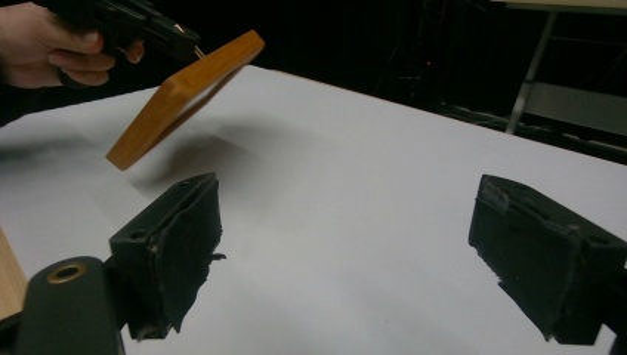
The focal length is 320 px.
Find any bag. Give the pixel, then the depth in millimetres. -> I can't find the bag in this picture.
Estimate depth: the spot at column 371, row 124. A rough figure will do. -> 463 mm.
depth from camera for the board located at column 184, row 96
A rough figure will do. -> 232 mm.
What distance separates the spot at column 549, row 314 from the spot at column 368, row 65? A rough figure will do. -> 1620 mm.
